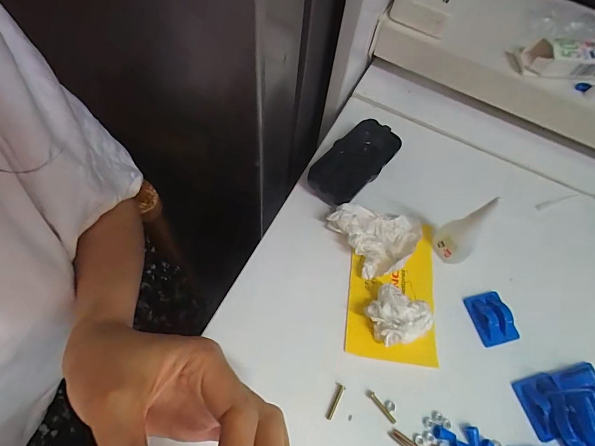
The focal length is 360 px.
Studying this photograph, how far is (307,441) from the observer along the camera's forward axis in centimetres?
26.8

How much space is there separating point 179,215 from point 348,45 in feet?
1.34

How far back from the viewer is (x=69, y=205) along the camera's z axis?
0.27 m

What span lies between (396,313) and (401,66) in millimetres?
303

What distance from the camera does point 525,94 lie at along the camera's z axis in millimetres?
396

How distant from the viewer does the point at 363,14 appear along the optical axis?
0.39m

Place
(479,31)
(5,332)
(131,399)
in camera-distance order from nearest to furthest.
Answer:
(131,399) → (5,332) → (479,31)

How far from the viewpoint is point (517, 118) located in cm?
40.7

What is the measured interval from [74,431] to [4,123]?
0.31m

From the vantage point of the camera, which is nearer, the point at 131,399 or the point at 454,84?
the point at 131,399

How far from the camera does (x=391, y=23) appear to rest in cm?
41.5

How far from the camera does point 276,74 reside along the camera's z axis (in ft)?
1.55

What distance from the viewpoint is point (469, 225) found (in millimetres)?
307

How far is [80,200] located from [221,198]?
13.69 inches

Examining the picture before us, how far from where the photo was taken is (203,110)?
1.587 feet

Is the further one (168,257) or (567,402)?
(168,257)

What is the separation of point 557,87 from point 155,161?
1.801 feet

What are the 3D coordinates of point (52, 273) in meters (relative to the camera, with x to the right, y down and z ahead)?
(-0.177, 0.036, 0.263)

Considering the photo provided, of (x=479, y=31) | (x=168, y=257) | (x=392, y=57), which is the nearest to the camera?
(x=479, y=31)

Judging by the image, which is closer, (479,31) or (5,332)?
(5,332)

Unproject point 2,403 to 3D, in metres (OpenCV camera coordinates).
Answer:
(-0.209, 0.128, 0.259)

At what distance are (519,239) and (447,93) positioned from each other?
190mm

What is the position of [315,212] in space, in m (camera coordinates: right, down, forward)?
(0.018, -0.010, 0.363)
